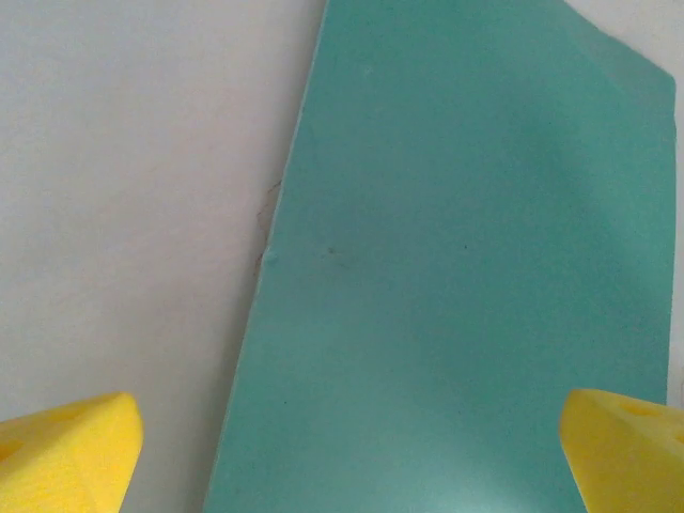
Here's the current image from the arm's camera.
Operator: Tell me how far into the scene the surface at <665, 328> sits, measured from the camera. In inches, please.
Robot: About 9.6 inches.
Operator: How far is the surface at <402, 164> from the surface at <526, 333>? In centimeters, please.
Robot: About 10.1 centimeters.
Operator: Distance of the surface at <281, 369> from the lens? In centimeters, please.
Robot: About 15.5 centimeters.
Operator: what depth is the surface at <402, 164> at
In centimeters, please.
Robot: About 18.5 centimeters.
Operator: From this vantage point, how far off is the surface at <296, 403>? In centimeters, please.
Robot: About 15.6 centimeters.
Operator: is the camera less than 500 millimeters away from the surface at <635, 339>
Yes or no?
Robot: Yes.
